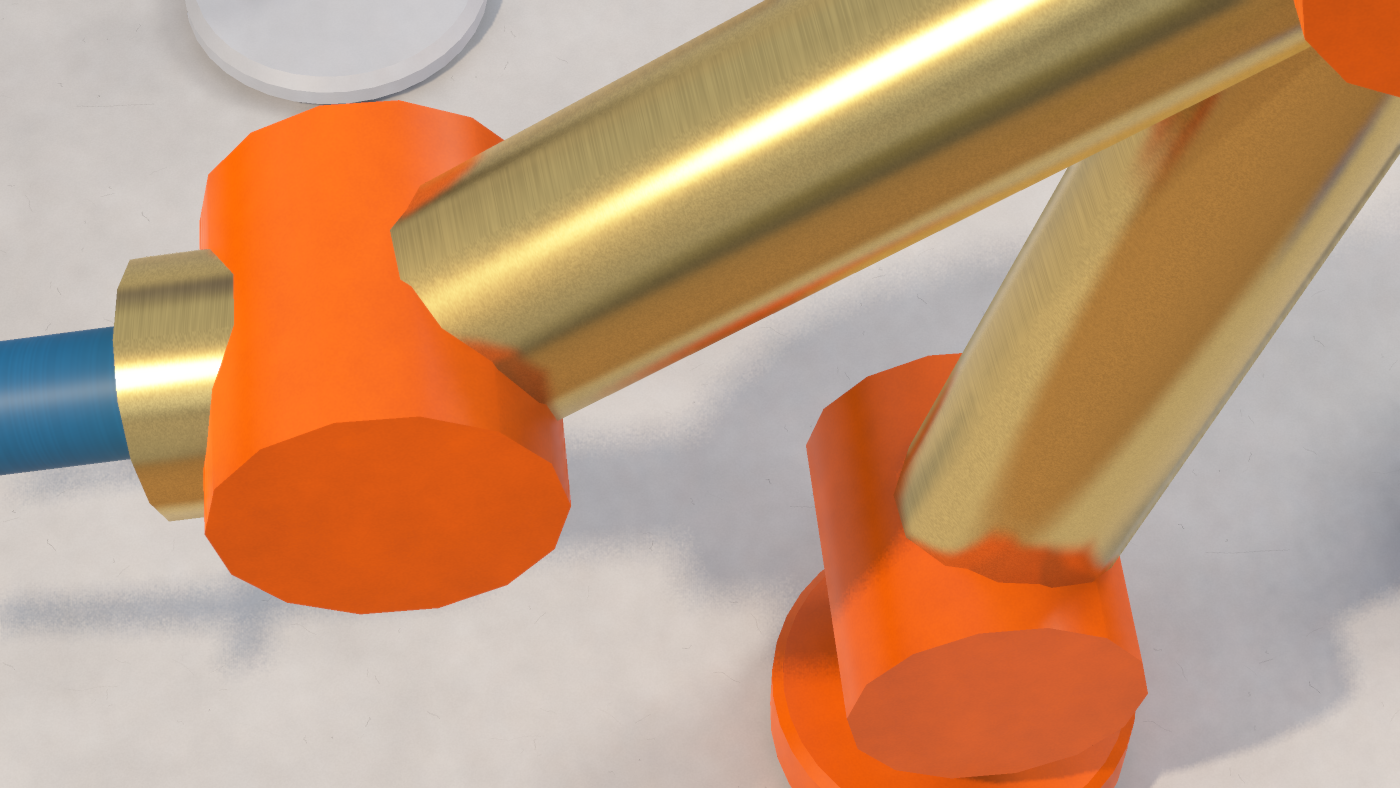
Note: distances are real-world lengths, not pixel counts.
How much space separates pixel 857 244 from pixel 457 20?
56.8cm

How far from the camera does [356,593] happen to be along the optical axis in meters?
0.936

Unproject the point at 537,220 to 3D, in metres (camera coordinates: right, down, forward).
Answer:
(-0.046, -0.049, 0.873)

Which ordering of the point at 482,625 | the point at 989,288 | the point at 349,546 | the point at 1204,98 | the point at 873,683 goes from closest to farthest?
1. the point at 1204,98
2. the point at 349,546
3. the point at 873,683
4. the point at 482,625
5. the point at 989,288

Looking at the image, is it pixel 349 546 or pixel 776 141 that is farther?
pixel 349 546

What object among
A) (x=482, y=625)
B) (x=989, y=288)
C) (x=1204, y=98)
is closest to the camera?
(x=1204, y=98)

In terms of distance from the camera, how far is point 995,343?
100.0cm

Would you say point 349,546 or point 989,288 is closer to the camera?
point 349,546

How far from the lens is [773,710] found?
3.897 ft

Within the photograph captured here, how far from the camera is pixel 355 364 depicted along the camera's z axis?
0.872 meters

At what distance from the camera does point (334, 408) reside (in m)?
0.863

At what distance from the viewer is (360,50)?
4.536ft

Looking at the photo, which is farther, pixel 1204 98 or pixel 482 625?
pixel 482 625

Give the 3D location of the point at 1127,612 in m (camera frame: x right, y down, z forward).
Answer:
(0.149, 0.076, 1.077)

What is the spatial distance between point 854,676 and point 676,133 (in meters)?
0.283

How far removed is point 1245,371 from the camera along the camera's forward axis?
0.983m

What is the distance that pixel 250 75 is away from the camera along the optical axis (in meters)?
1.380

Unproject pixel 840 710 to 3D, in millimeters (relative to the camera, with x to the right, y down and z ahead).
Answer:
(54, 121, 1175)

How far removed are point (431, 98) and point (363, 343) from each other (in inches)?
20.81

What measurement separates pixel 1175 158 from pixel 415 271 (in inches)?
8.76

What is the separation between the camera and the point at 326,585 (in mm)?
931

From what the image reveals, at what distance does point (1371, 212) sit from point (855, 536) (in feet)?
1.259

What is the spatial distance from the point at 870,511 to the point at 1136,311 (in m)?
0.180
